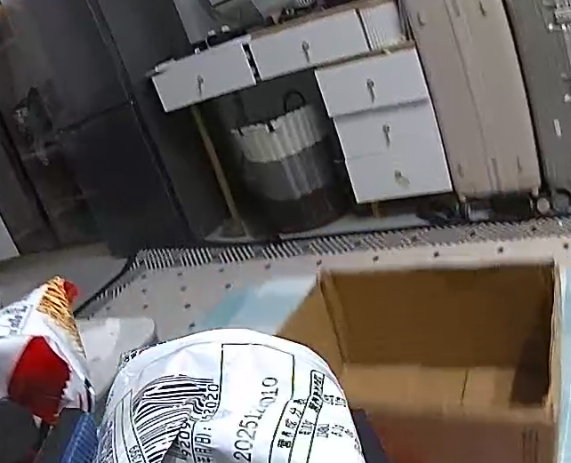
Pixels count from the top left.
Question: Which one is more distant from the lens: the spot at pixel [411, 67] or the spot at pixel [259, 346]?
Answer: the spot at pixel [411, 67]

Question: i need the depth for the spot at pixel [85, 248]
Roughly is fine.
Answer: 3.1 m

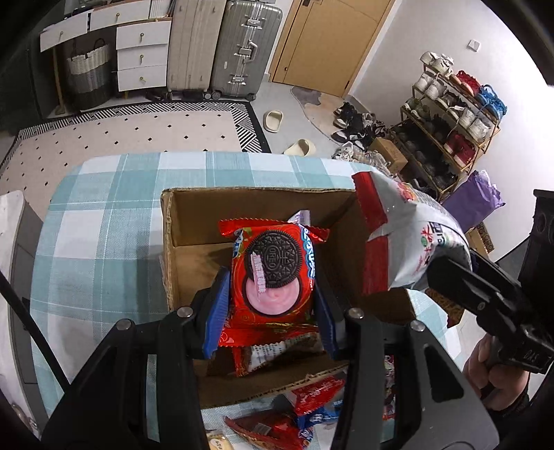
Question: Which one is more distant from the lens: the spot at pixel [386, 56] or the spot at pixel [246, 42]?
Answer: the spot at pixel [386, 56]

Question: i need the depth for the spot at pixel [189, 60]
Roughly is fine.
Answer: 1.2 m

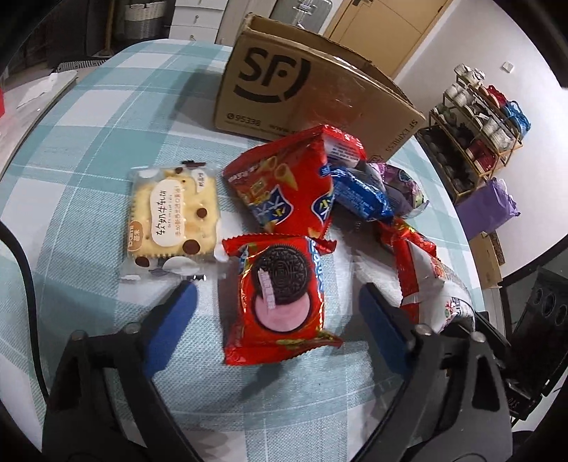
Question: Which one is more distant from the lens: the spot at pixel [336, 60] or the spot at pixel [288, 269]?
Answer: the spot at pixel [336, 60]

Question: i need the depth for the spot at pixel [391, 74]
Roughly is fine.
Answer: 1.9 m

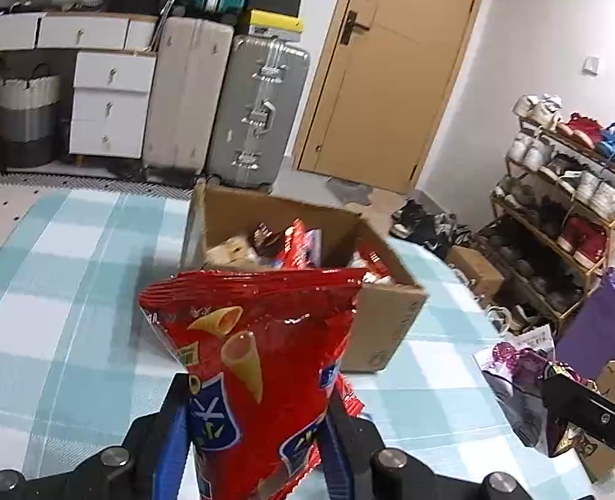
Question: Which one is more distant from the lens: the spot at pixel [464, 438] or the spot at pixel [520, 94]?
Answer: the spot at pixel [520, 94]

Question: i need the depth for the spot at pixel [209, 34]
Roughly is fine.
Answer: 1.6 m

